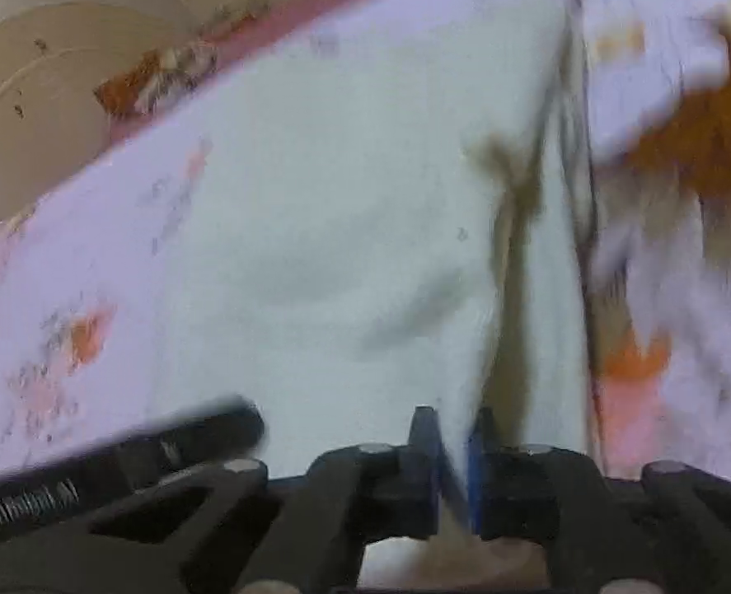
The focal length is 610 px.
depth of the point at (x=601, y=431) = 16.0 cm
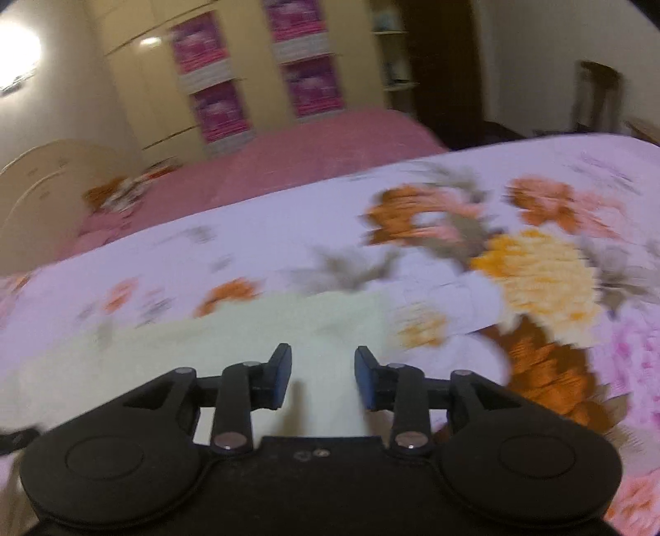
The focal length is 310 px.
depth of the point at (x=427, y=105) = 261.7 cm
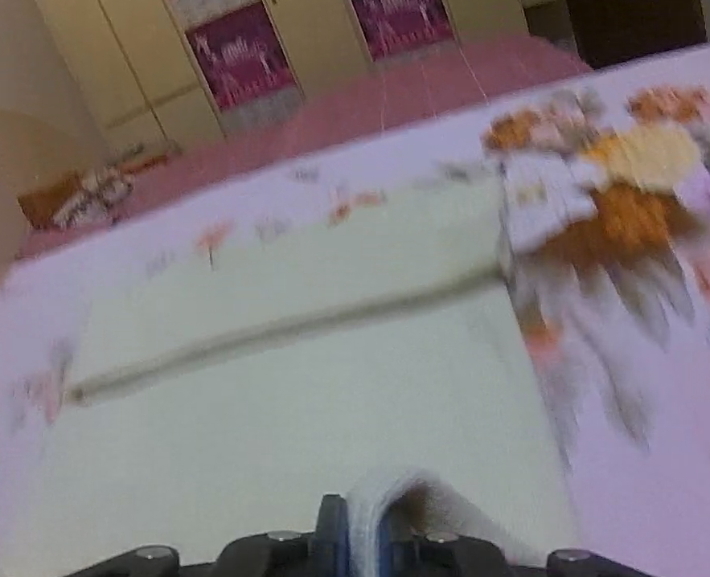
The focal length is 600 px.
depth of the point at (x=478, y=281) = 39.4 cm
